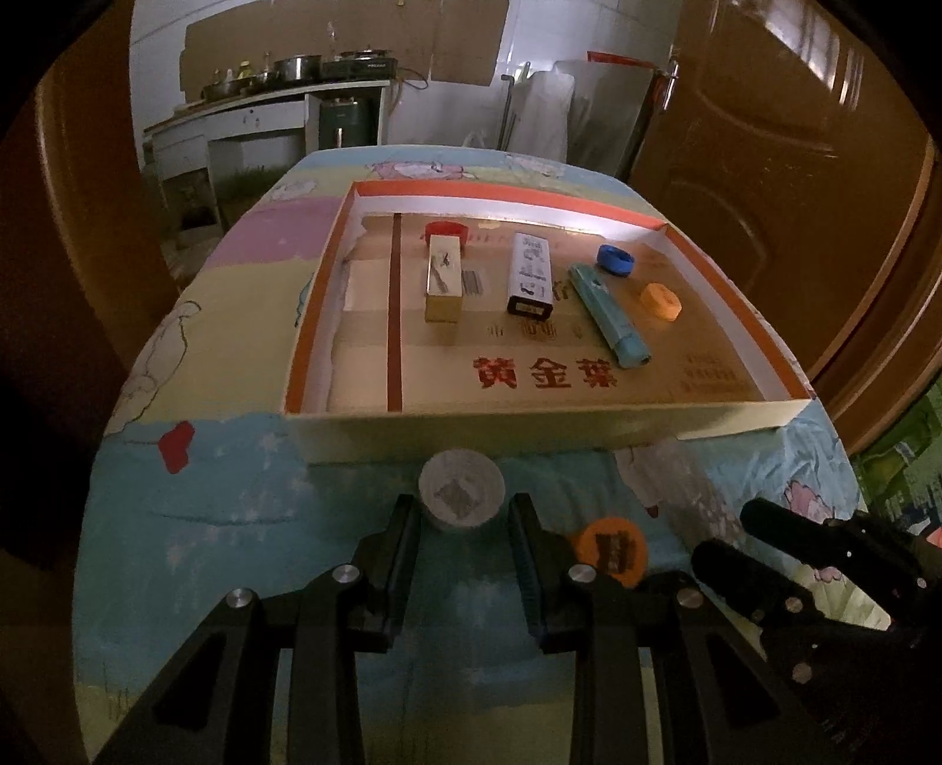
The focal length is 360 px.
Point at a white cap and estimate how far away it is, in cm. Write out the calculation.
Pixel: (463, 492)
Edge pixels: (440, 452), (483, 524)
Size in pixels = √((483 − 440)² + (524 − 452)²) = 84 px
Real size ≈ 3.0 cm
Depth = focal length × real size / size in pixels = 360 × 3.0 / 84 = 12.9 cm
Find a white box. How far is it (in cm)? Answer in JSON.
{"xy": [530, 274], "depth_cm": 19.9}
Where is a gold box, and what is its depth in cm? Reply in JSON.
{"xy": [443, 286], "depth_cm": 17.3}
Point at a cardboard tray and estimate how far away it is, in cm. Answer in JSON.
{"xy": [530, 430], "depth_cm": 12.9}
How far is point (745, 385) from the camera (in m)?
0.201
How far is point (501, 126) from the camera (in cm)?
150.7
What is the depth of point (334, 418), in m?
0.108
